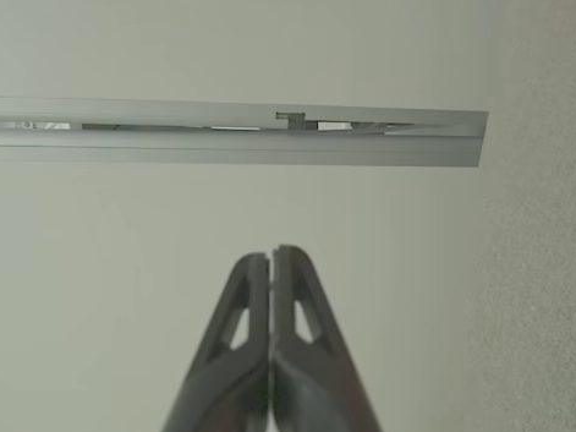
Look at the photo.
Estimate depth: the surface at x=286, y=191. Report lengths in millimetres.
643 millimeters
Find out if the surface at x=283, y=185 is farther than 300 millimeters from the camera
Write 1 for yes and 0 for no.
1
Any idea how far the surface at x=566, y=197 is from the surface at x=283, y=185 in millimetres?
382 millimeters
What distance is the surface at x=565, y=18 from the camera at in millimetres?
294 millimeters
